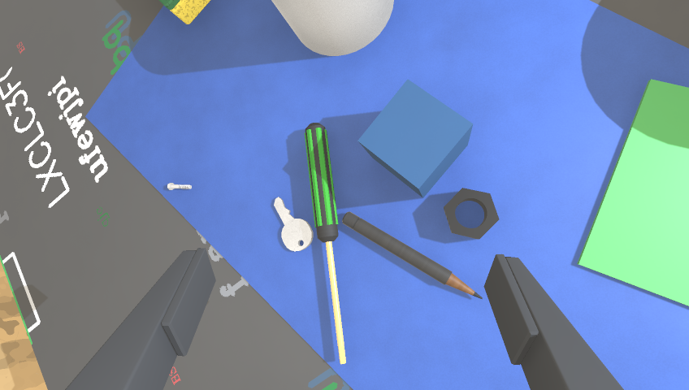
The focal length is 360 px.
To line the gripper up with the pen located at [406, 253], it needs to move 33 mm to the right.
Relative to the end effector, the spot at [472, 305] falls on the right.
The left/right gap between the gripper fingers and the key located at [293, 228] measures 37 mm to the left.
